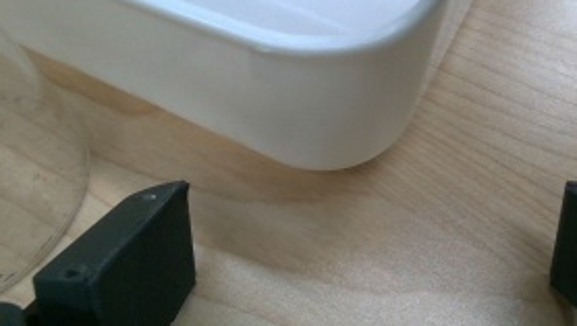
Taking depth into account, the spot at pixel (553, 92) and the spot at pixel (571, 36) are 0.9 inches apart.
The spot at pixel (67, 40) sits 4.2 inches from the camera.
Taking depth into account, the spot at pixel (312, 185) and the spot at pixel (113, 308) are 2.3 inches apart.
